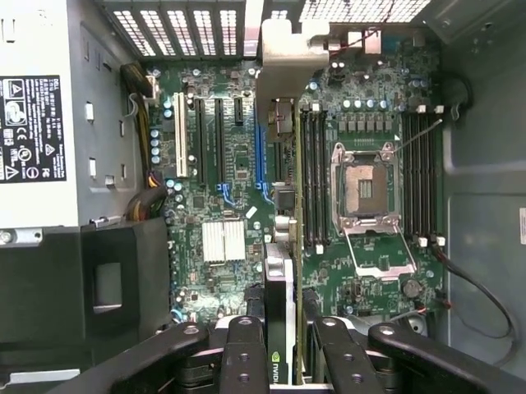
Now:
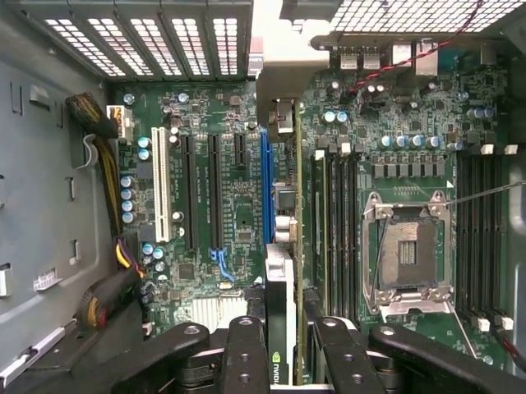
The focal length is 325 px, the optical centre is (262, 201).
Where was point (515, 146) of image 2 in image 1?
[442, 107]
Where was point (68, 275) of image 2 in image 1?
[120, 186]
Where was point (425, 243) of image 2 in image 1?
[379, 182]
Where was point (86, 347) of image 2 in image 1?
[137, 223]
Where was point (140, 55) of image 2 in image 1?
[169, 38]
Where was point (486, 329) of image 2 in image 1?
[425, 245]
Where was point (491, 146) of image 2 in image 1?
[424, 106]
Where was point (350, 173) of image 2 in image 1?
[320, 128]
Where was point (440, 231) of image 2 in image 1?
[390, 172]
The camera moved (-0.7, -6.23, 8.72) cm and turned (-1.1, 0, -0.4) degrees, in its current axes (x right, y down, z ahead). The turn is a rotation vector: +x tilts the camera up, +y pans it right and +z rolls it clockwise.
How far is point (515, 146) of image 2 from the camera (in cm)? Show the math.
Match in image 1: (442, 107)
Lens distortion: small
Without the rotation = (442, 107) rotated by (1.1, 0, 0.4) degrees = (444, 101)
Parallax in x = 444 - 515 = -71 px
Pixels from centre = 444 - 262 = 182 px
Depth = (focal length * move right - pixels from centre * move ahead) / parallax = (325 * (-0.7) - 182 * 8.72) / (-71) = (-227.5 - 1587.04) / (-71) = -1814.54 / (-71) = 25.6 cm
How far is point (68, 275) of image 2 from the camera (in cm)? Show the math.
Match in image 1: (120, 186)
Lens distortion: small
Without the rotation = (120, 186) rotated by (1.1, 0, 0.4) degrees = (120, 179)
Parallax in y = 179 - 275 = -96 px
Pixels from centre = 179 - 201 = -22 px
Depth = (focal length * move down - pixels from centre * move ahead) / parallax = (325 * (-6.23) - (-22) * 8.72) / (-96) = (-2024.75 - (-191.84)) / (-96) = -1832.91 / (-96) = 19.1 cm
